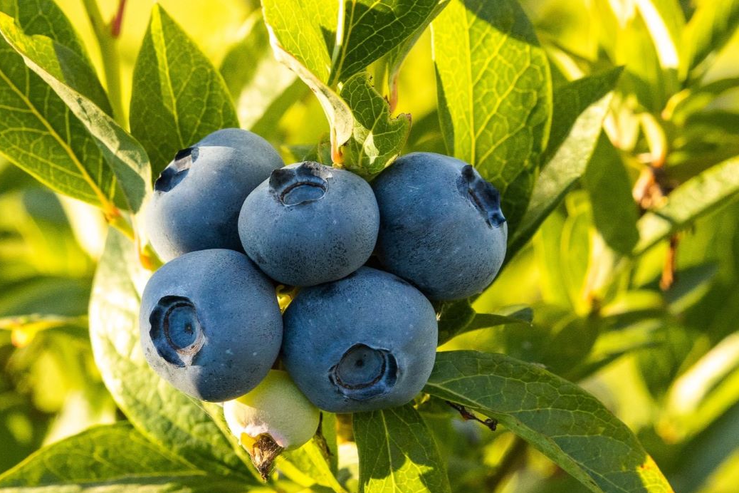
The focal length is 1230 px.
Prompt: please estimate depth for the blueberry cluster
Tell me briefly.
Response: Its depth is about 0.125 m.

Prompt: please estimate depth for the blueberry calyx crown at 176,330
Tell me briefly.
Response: Its depth is about 0.125 m.

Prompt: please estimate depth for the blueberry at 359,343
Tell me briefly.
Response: Its depth is about 0.125 m.

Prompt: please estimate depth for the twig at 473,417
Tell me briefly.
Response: Its depth is about 0.145 m.

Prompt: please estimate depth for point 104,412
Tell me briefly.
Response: Its depth is about 0.210 m.

